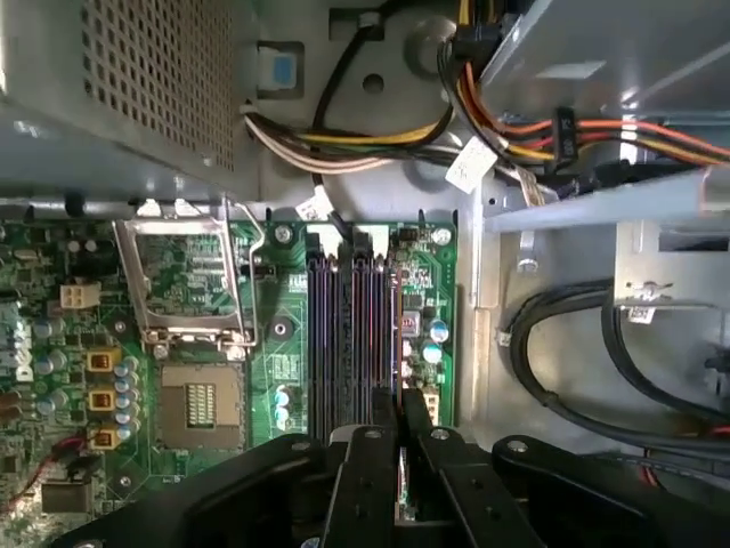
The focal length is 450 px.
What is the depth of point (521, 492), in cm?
10.3
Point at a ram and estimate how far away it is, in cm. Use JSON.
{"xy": [398, 331], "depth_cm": 19.9}
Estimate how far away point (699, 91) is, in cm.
16.4
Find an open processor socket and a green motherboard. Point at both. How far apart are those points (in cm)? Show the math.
Open processor socket: at (200, 405), depth ~ 21.0 cm
Green motherboard: at (69, 343), depth ~ 20.7 cm
Difference in the image plane ~ 6.7 cm
Depth difference = 21.0 - 20.7 = 0.3 cm
Total distance = sqrt(difference in the image plane**2 + depth difference**2) = sqrt(6.7**2 + 0.3**2) = 6.7 cm
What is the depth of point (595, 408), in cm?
22.9
